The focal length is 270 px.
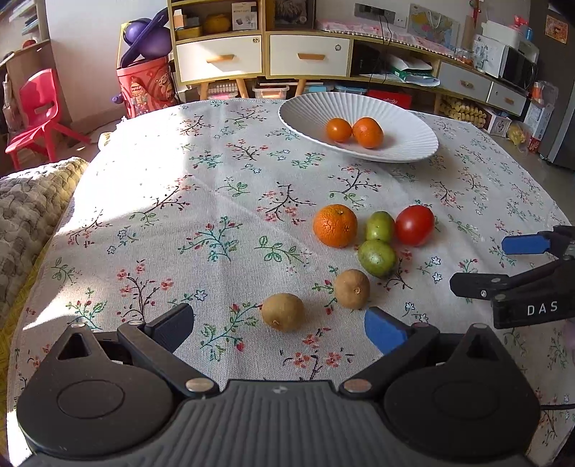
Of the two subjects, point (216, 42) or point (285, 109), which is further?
point (216, 42)

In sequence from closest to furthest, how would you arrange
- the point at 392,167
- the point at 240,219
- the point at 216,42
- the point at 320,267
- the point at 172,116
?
the point at 320,267
the point at 240,219
the point at 392,167
the point at 172,116
the point at 216,42

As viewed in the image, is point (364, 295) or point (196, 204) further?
point (196, 204)

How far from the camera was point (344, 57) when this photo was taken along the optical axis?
0.95m

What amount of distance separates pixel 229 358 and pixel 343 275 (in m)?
0.09

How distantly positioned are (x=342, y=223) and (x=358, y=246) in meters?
0.03

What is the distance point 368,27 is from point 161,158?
124.2 centimetres

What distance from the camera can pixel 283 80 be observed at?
42.15 inches

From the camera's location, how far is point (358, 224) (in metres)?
0.23

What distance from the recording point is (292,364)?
15.2 centimetres

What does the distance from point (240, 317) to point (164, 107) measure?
1199mm

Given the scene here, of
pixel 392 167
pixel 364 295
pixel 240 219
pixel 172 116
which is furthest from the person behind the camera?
pixel 172 116

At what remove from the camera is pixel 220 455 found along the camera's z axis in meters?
0.04

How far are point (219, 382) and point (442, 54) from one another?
5.296 ft

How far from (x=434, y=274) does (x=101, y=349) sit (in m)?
0.23

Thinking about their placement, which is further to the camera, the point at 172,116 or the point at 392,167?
the point at 172,116

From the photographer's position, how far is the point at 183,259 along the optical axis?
0.20 meters

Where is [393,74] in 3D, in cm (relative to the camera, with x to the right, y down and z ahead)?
(57.5, -87.2, 106.4)

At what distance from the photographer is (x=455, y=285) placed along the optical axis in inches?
6.63

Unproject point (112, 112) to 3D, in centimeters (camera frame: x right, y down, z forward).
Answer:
(-93.6, -74.4, 114.4)

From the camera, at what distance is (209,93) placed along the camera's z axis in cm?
104.4

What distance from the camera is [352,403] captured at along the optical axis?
0.05 meters

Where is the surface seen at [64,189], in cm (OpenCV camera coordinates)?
(-29.0, -7.7, 26.9)
